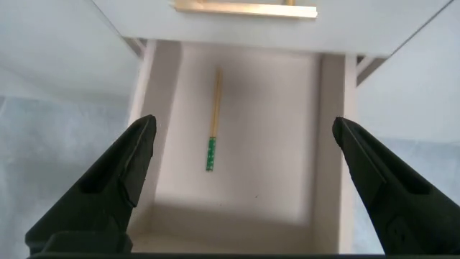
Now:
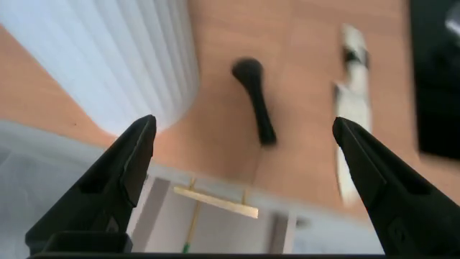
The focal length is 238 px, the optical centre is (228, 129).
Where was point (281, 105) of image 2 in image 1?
out of view
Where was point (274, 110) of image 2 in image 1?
out of view
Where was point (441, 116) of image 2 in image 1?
out of view
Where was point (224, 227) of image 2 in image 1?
[254, 109]
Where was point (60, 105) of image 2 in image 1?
out of view
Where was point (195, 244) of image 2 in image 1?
[223, 133]
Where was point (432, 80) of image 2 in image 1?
out of view
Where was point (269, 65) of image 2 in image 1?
out of view
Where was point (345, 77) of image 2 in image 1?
out of view
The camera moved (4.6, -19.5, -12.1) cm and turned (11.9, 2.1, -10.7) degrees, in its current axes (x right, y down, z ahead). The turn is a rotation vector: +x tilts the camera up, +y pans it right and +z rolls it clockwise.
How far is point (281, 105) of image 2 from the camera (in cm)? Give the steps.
In image 1: out of view, so can't triangulate
Estimated depth ≈ 34.3 cm
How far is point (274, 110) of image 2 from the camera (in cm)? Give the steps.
In image 1: out of view, so can't triangulate
Estimated depth ≈ 33.8 cm
